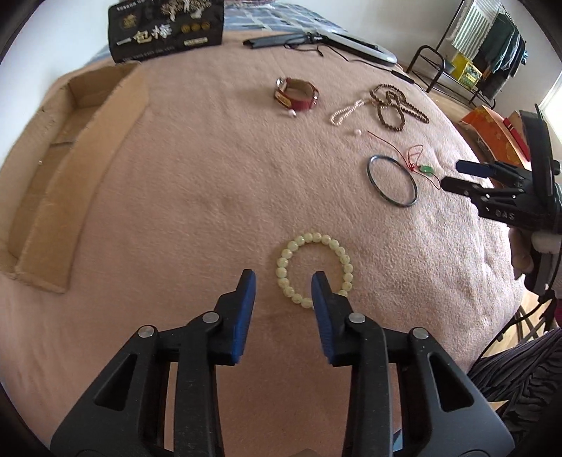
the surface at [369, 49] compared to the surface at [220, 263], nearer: the surface at [220, 263]
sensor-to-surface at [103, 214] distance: 14.7 cm
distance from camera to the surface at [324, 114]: 24.6 cm
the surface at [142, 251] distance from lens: 14.3 cm
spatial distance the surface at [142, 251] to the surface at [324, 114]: 24.9 cm
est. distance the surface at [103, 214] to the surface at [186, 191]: 8.5 cm
